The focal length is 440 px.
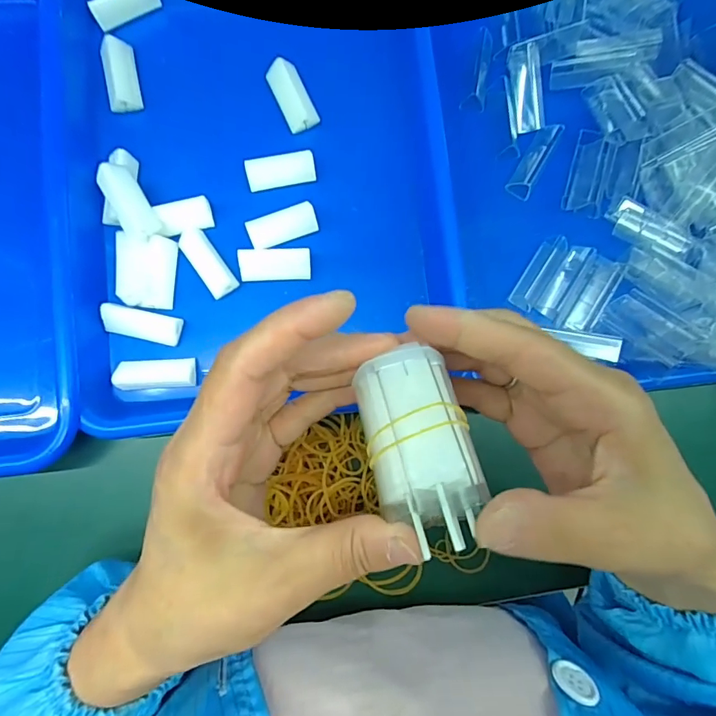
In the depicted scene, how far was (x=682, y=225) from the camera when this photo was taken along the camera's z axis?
0.318 meters

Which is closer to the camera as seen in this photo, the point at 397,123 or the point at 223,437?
the point at 223,437

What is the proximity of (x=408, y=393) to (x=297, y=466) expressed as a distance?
0.140m

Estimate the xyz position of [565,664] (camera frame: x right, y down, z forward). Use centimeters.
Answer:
(9.6, 14.2, 20.5)

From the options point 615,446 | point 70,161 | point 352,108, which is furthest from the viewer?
point 352,108

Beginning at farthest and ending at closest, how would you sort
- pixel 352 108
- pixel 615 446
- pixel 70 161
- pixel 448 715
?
pixel 352 108, pixel 70 161, pixel 448 715, pixel 615 446

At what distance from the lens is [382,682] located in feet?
0.633

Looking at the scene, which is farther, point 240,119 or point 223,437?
point 240,119

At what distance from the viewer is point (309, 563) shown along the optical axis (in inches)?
5.93

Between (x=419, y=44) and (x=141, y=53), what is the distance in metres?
0.194

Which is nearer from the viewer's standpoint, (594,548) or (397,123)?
(594,548)

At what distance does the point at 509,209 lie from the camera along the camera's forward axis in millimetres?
324

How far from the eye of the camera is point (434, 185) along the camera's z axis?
29.0 centimetres

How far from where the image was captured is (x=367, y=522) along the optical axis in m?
0.152

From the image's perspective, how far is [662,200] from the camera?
31.9 cm

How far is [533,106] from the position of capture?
328mm

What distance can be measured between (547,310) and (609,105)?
15.9 cm

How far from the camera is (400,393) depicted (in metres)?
0.160

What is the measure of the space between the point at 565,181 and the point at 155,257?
0.291 m

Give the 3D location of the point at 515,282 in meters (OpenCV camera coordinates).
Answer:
(0.113, -0.054, 0.315)

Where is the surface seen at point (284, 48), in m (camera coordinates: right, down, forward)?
(-0.053, -0.222, 0.317)

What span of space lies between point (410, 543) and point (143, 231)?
0.240 m

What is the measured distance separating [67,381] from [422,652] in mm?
239
